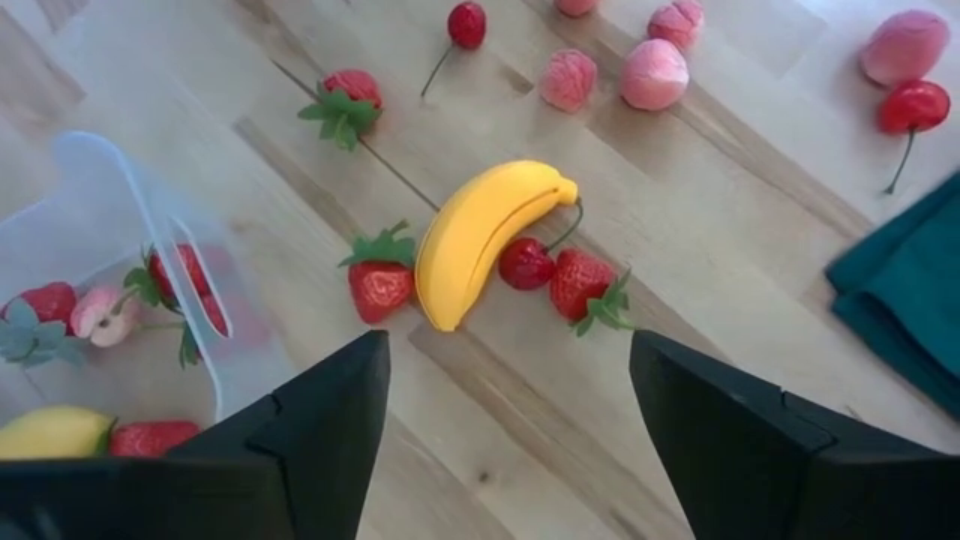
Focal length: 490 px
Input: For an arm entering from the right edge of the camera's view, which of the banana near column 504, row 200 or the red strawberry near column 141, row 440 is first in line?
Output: the banana
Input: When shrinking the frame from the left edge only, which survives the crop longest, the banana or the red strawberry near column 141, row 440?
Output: the banana
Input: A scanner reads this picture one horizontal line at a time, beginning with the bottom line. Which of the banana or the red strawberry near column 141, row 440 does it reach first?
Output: the red strawberry
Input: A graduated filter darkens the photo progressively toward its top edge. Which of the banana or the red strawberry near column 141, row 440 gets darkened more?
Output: the banana
